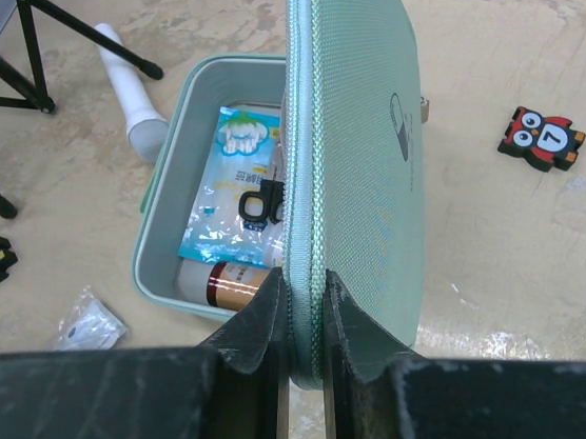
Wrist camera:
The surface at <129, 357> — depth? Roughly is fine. 3 cm.
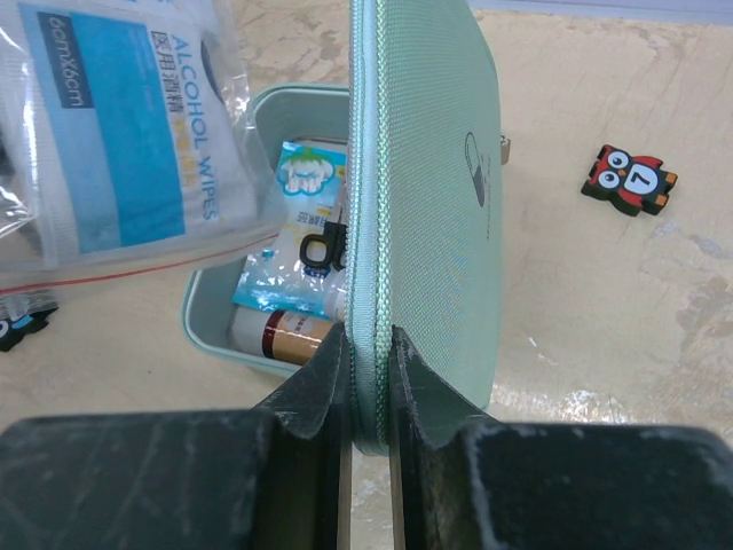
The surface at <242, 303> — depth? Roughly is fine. 41 cm.
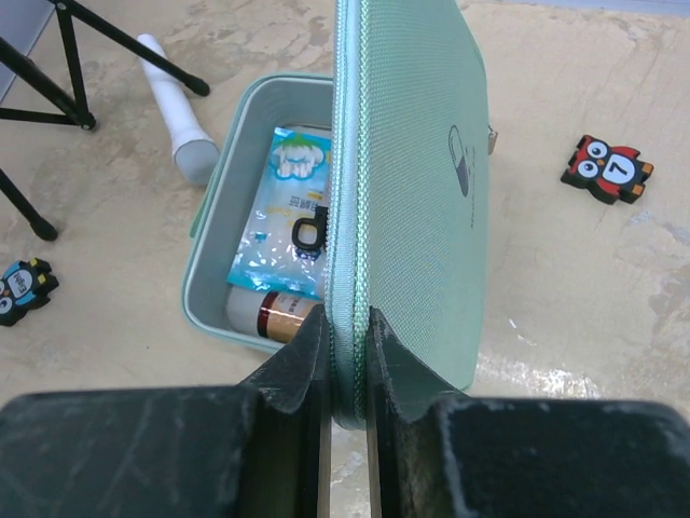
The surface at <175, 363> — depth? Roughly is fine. 42 cm.
